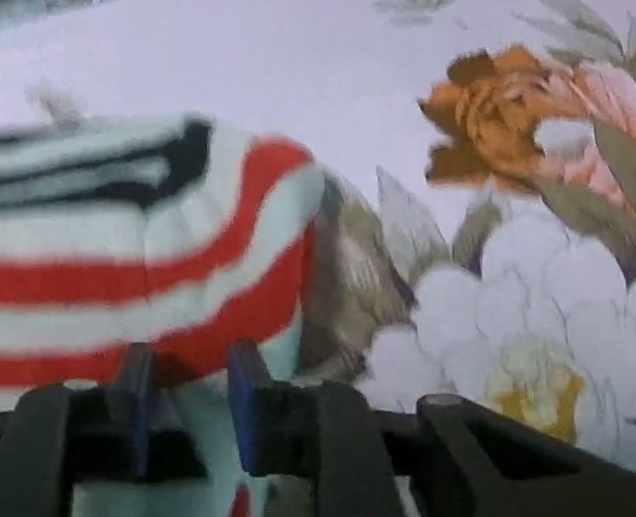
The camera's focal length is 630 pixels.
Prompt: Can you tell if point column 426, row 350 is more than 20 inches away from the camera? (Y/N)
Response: N

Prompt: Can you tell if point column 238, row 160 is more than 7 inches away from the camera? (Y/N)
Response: Y

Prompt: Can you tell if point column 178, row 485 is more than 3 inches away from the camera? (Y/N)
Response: Y

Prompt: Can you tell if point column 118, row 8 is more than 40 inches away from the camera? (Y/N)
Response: N

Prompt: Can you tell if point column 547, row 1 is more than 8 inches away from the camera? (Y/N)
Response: Y

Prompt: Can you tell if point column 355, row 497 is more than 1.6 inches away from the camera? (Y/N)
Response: Y

